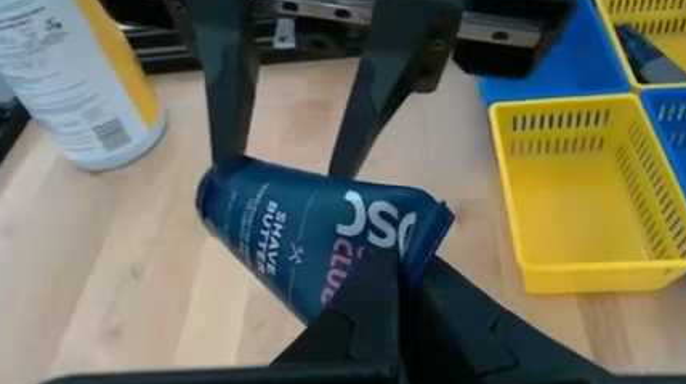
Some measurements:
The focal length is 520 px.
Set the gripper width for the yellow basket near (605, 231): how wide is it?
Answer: 115 mm
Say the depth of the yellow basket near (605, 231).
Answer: 381 mm
